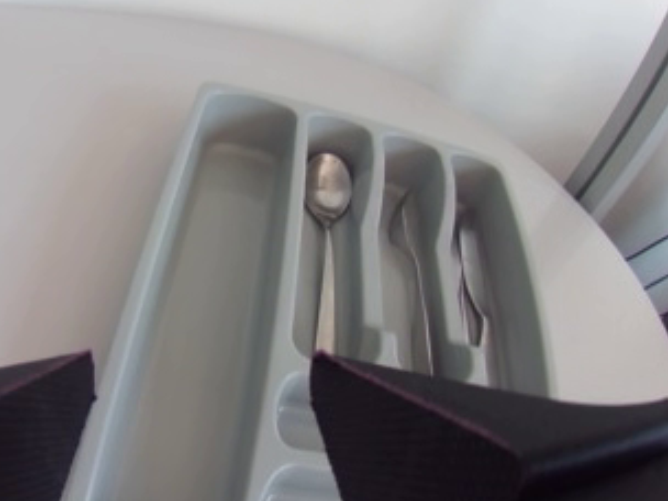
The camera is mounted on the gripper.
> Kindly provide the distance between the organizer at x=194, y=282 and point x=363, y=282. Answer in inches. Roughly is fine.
5 inches or so.
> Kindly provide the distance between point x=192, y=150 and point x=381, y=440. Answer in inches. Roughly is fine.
12 inches or so.
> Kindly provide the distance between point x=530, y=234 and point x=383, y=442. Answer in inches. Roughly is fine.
18 inches or so.
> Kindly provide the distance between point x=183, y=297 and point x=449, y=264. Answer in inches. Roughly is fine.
8 inches or so.
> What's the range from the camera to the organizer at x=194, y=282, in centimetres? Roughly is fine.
Approximately 33 centimetres.
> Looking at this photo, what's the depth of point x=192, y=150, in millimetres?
I'd estimate 351 millimetres.
